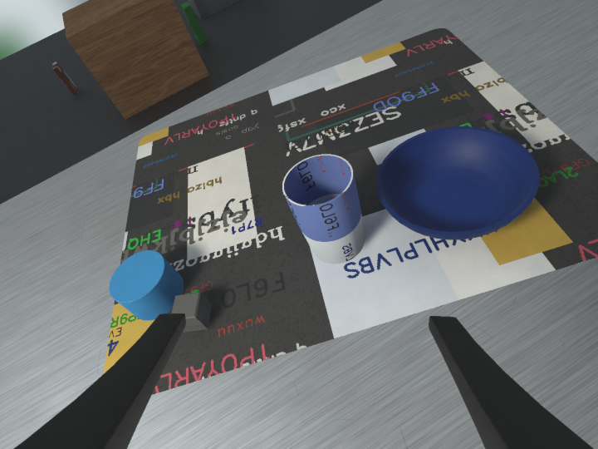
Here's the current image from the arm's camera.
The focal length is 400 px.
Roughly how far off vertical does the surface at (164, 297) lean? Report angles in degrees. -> 0
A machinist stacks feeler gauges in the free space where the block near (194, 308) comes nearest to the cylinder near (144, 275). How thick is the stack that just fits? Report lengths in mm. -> 13
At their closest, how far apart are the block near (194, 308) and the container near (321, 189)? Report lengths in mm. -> 90
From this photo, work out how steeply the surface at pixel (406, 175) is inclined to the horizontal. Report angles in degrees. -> 43
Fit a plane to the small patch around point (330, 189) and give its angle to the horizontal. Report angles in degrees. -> 88
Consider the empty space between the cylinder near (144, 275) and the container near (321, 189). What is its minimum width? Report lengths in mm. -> 113
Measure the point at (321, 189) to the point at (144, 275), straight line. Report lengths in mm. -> 157
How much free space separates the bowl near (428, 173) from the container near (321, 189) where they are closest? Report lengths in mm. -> 16
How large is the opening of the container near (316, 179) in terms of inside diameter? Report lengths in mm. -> 48
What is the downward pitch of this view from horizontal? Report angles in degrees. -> 47
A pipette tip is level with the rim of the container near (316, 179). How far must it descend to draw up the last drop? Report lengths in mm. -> 67
